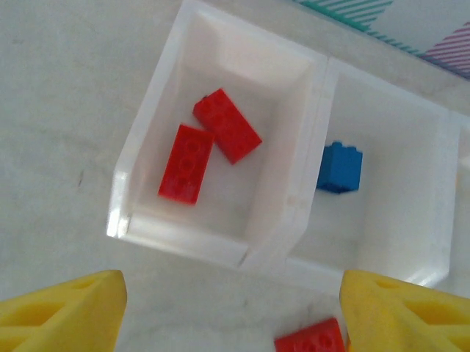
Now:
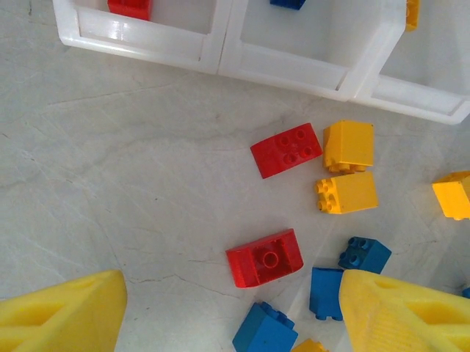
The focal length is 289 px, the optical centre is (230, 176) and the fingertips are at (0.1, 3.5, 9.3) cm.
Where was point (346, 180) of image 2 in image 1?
out of view
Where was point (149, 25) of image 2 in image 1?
[193, 230]
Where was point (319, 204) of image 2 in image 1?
out of view
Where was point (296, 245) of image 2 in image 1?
out of view
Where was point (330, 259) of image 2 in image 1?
out of view
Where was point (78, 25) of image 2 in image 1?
[128, 226]
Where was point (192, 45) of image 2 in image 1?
[234, 253]
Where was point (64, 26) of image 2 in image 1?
[113, 226]
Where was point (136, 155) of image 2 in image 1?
[158, 341]
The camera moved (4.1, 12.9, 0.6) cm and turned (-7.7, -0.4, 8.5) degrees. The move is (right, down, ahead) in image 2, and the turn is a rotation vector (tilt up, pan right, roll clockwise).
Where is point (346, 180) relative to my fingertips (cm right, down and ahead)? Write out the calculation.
In image 1: out of view, so can't triangulate
Estimated depth ≈ 24.6 cm
Right of the camera = (x - centre x) · depth / focal length = (346 - 230) · 24.6 / 289 = 9.9 cm
Down from the camera = (y - centre y) · depth / focal length = (180 - 176) · 24.6 / 289 = 0.3 cm
Offset = (right, down, depth) - fingertips = (9.9, 0.3, 24.6) - (0.1, 3.5, 9.3) = (9.8, -3.2, 15.3) cm
Would the fingertips close on that exact spot? no
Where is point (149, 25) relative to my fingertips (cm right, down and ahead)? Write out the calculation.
In image 1: (193, 230)
Lens distortion: small
Corrected for the turn = (193, 230) rotated by (7.7, 0.4, -8.5) degrees = (201, 195)
Disparity in y = 195 - 25 = 170 px
Pixels from centre = 195 - 176 = 19 px
Depth = (focal length · move down - pixels from centre · move ahead) / disparity = (289 · 12.9 - 19 · 0.6) / 170 = (3728.1 - 11.4) / 170 = 3716.7 / 170 = 21.9 cm
Right of the camera ≈ -6.2 cm
Down from the camera ≈ -11.6 cm
Offset = (right, down, depth) - fingertips = (-6.2, -11.6, 21.9) - (0.1, 3.5, 9.3) = (-6.3, -15.1, 12.6) cm
Would the fingertips close on that exact spot? no
